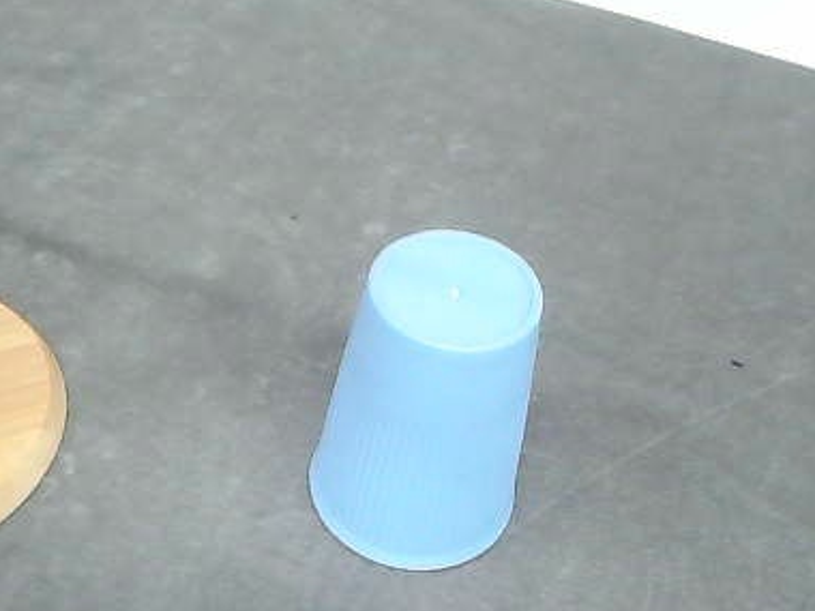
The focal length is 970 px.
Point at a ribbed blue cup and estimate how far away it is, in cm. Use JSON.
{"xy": [417, 455], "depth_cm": 33.3}
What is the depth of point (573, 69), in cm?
61.0
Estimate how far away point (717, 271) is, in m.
0.500
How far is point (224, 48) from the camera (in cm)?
58.6
